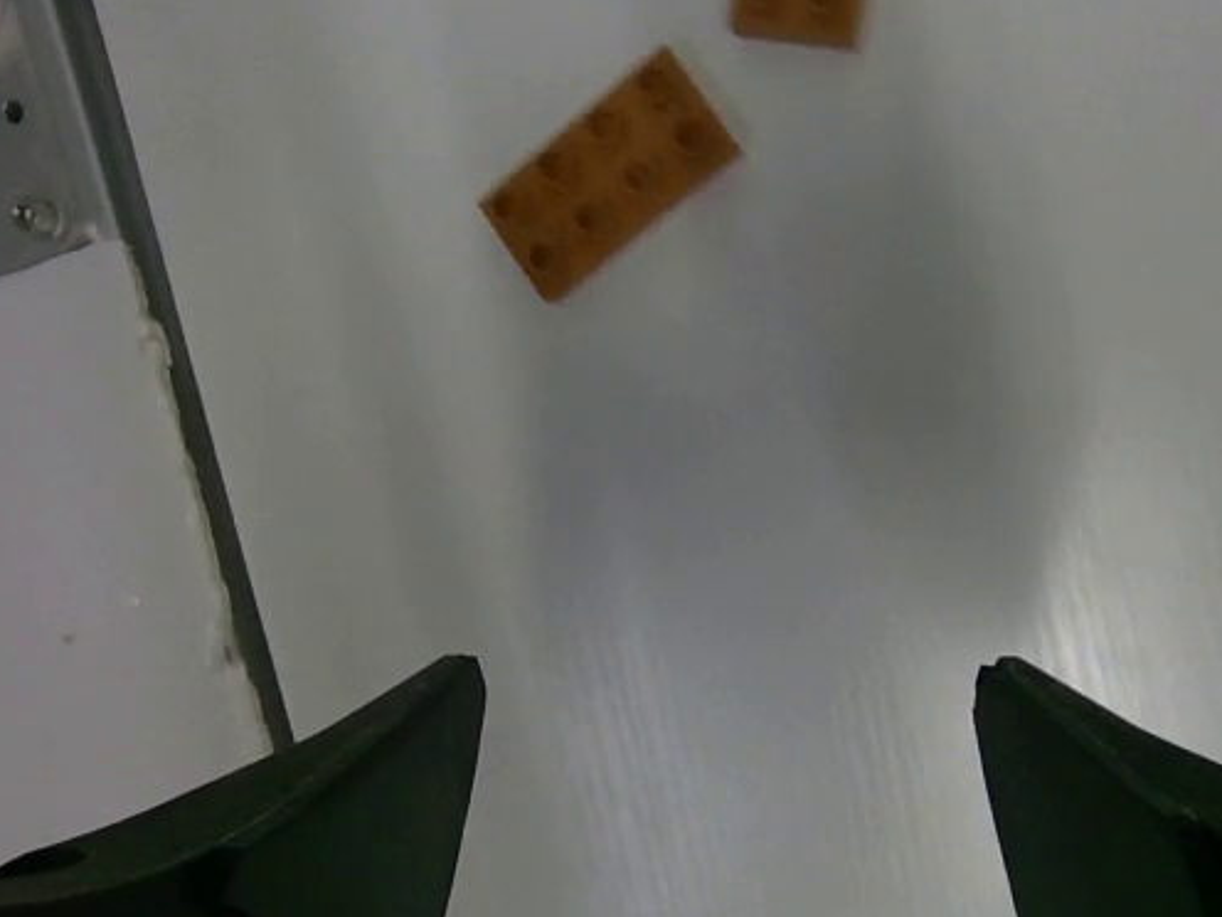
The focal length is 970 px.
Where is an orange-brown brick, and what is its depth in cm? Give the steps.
Position in the image: (646, 144)
Edges: (510, 253), (703, 99)
Size in the image = sqrt((703 - 510)^2 + (253 - 99)^2) = 247 px
True size ≈ 6.3 cm
Depth = focal length * true size / size in the image = 970 * 6.3 / 247 = 24.7 cm
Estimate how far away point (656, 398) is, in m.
0.260
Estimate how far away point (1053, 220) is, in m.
0.236
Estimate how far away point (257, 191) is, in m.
0.274
